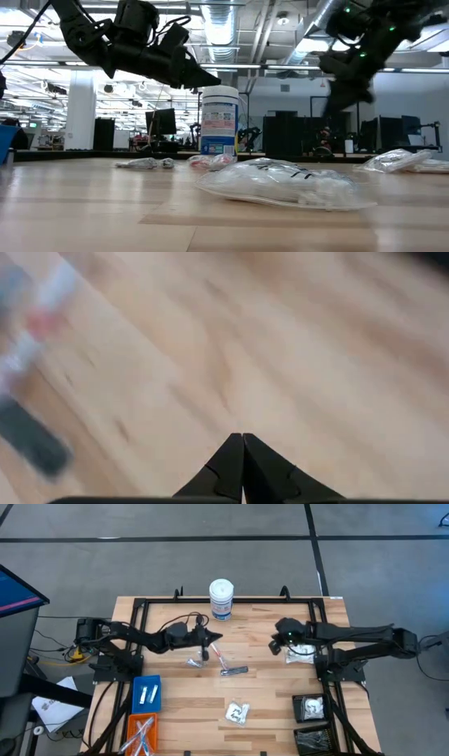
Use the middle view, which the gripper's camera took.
What is the up/down distance the TCP must travel in the tool frame to align with the stick at <35, 325>, in cm? A rough figure will do.
Up 3 cm

find the forward offset of the stick at <35, 325> from the fingertips along the gripper's axis
Answer in cm. A rough figure will do.
20 cm

Is the stick at <35, 325> located on the left relative to the gripper in this image?
Yes

